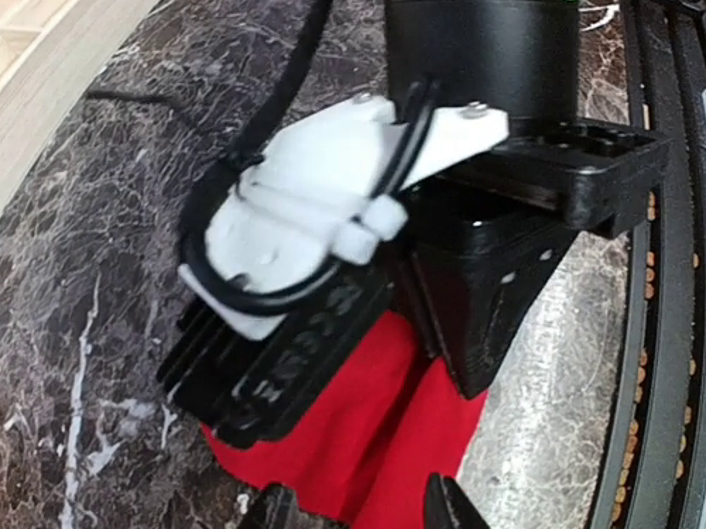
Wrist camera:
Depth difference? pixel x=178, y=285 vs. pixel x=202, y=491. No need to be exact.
approximately 3 centimetres
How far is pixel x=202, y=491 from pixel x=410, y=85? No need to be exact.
approximately 17 centimetres
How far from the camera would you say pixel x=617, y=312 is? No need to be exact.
approximately 20 centimetres
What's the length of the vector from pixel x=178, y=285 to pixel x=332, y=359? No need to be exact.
approximately 13 centimetres
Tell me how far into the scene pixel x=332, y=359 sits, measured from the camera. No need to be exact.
approximately 10 centimetres
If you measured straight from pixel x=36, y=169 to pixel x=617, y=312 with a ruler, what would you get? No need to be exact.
approximately 32 centimetres
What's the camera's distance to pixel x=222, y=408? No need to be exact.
approximately 9 centimetres
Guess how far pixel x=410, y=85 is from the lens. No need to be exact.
approximately 11 centimetres
